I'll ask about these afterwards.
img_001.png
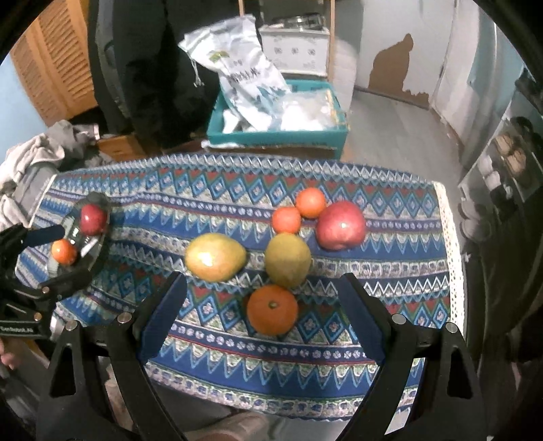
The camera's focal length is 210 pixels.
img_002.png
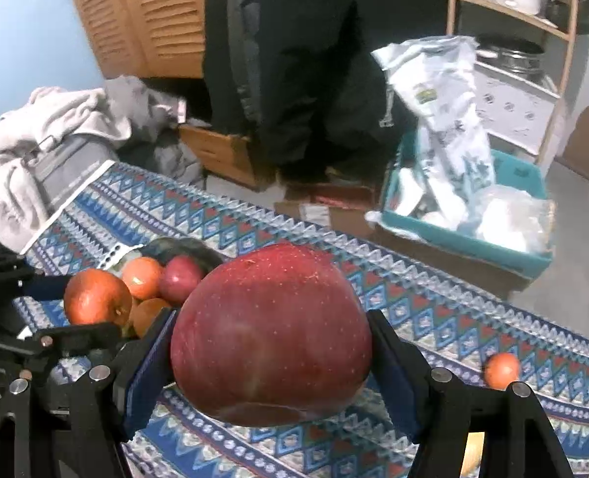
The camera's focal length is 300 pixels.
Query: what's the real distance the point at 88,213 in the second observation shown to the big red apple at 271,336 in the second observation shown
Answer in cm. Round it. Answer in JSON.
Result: {"value_cm": 64}
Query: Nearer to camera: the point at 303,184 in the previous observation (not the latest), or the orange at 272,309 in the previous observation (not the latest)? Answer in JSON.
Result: {"value": "orange at 272,309 in the previous observation (not the latest)"}
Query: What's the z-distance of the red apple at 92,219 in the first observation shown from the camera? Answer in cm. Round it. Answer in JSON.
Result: {"value_cm": 31}
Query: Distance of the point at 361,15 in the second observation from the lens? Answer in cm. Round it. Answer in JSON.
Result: {"value_cm": 42}
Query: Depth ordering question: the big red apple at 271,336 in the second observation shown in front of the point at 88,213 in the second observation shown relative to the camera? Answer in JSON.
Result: {"value": true}
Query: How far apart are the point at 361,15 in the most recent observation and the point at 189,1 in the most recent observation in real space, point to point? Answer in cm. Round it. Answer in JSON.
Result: {"value_cm": 45}
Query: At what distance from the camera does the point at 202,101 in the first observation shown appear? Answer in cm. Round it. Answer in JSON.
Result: {"value_cm": 57}
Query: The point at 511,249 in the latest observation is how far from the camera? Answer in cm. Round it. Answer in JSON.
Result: {"value_cm": 42}
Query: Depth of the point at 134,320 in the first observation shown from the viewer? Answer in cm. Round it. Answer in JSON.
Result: {"value_cm": 7}
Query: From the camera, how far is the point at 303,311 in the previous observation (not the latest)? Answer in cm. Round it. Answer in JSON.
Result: {"value_cm": 27}
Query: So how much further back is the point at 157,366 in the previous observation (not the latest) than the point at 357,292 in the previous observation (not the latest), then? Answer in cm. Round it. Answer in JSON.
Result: {"value_cm": 12}
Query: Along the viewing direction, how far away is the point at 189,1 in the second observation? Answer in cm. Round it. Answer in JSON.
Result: {"value_cm": 55}
